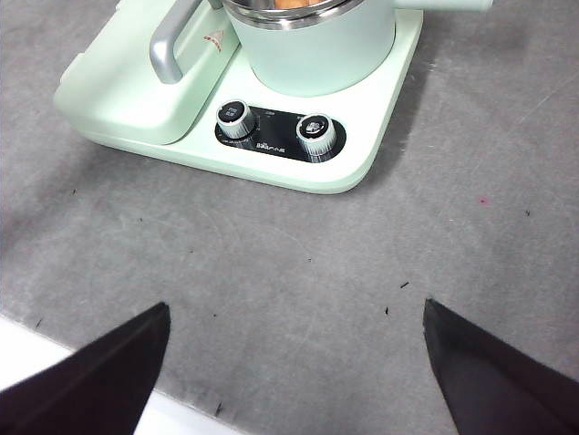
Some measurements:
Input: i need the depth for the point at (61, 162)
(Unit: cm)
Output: Roughly 53.1 centimetres from the viewpoint.
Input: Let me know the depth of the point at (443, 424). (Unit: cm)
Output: Maybe 29.8 centimetres.
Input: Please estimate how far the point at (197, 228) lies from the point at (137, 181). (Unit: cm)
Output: It's about 11.1 centimetres.
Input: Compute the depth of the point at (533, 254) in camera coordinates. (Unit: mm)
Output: About 336 millimetres.
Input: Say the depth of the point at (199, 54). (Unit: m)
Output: Somewhere near 0.422 metres.
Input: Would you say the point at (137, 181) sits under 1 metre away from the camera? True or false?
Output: True
